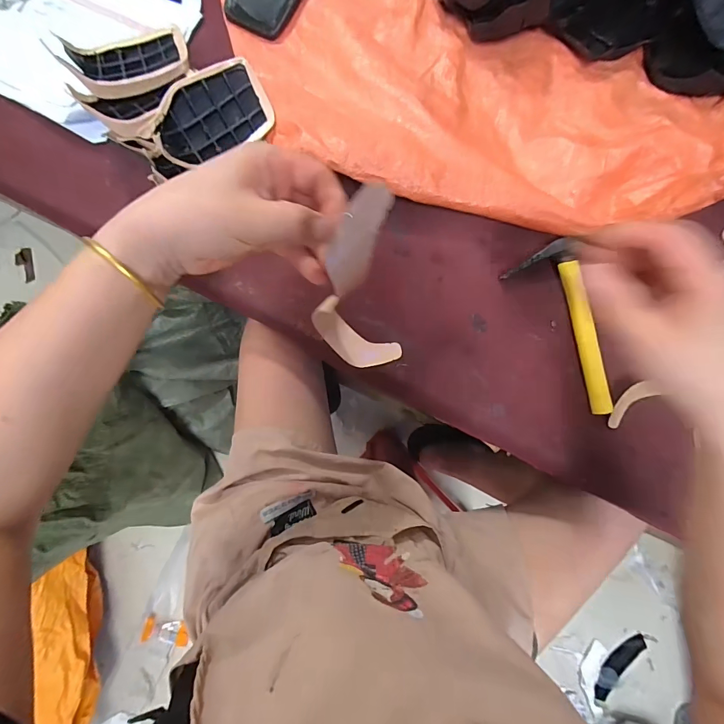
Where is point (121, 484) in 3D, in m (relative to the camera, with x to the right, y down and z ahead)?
(-0.420, 0.214, 0.672)

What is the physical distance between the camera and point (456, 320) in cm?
44.2

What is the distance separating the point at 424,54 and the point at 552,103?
0.533 ft

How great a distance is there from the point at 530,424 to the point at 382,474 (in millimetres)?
207

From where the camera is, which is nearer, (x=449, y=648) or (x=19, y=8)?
(x=449, y=648)

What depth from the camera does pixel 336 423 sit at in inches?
43.21

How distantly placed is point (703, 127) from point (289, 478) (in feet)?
2.023

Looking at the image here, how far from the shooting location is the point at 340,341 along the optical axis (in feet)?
1.402

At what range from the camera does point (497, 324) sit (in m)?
0.441

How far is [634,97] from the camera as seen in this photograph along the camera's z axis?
0.456 m

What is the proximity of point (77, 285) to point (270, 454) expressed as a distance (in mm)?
300

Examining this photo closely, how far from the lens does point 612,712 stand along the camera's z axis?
98.7 centimetres

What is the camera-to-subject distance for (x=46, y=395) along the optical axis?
218 mm

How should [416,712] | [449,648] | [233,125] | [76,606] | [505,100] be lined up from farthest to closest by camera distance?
[76,606], [505,100], [233,125], [449,648], [416,712]

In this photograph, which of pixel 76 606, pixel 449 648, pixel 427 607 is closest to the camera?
pixel 449 648

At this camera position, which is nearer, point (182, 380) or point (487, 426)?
point (487, 426)

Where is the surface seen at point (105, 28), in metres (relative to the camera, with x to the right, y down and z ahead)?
(-0.311, -0.405, 0.469)

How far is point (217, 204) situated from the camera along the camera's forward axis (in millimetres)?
207

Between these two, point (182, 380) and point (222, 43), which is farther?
point (182, 380)

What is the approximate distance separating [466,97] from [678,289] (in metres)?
0.365

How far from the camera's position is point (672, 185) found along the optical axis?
41.0 centimetres

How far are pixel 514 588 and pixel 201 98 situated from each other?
2.092ft

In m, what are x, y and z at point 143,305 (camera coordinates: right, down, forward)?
(-0.140, -0.036, 0.247)
